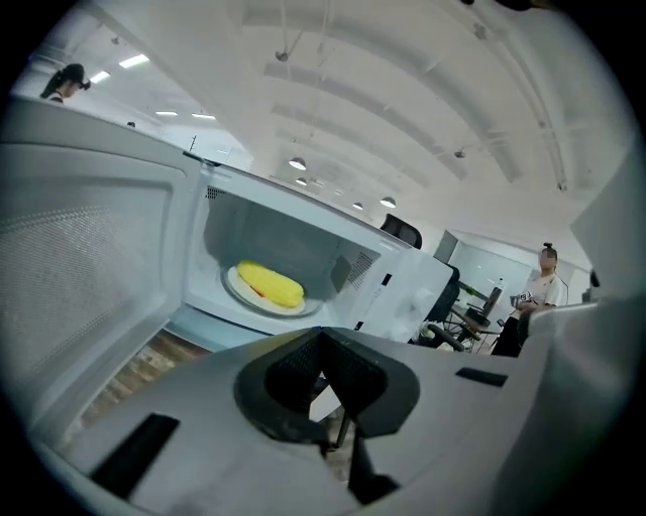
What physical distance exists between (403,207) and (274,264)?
5755mm

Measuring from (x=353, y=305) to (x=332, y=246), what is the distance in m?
0.222

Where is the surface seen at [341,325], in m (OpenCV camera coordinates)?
(0.035, 0.125, 0.260)

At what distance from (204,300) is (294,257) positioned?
0.262 meters

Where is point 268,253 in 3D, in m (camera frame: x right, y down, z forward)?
(-0.152, -0.007, 0.422)

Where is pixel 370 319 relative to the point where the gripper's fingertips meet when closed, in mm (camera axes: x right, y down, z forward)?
(79, 61, 143)

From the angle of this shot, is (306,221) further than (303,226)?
No

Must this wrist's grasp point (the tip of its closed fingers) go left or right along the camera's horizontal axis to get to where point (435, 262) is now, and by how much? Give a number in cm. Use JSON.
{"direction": "right", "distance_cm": 17.5}

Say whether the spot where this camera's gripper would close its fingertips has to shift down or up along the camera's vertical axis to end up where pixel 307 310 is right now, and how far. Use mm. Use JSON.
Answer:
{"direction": "down", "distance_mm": 58}

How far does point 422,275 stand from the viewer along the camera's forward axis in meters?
0.217

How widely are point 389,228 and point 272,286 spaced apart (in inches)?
31.19

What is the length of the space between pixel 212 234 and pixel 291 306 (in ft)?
0.706

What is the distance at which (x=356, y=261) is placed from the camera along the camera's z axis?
0.301 m

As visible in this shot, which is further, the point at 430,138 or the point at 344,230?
the point at 430,138

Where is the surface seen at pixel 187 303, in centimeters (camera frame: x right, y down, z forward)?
(-23.4, 8.3, 20.7)

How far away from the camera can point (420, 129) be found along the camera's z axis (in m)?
2.382

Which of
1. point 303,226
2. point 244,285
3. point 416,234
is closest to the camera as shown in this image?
point 244,285

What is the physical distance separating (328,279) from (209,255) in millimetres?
301

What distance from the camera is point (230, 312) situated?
0.223 meters

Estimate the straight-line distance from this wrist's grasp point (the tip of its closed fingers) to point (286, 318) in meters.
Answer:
0.172

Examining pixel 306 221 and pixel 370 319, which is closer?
pixel 306 221

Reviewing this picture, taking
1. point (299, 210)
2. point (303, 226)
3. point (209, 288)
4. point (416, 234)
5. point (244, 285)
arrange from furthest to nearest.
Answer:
point (416, 234) → point (303, 226) → point (244, 285) → point (209, 288) → point (299, 210)

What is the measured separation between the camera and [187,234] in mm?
168

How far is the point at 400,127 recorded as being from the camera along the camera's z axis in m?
2.574

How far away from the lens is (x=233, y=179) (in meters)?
0.170

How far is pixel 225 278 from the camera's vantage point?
0.267 metres

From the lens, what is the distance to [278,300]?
26.9cm
